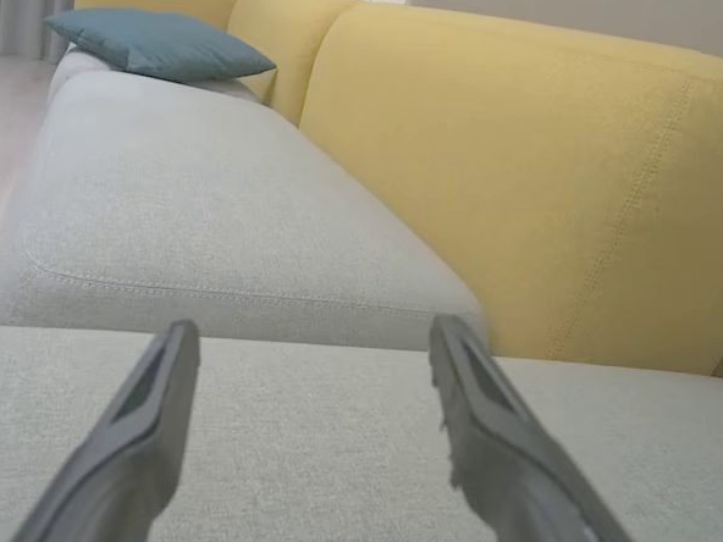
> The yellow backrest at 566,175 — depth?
It's 72.0 cm away.
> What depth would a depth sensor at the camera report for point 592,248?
68.9 cm from the camera.
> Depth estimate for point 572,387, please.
The depth is 51.3 cm.
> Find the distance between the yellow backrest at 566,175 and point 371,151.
Just about 52.7 cm.
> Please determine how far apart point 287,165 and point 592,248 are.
Best guess: 48.8 cm.
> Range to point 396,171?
107.9 cm or so.
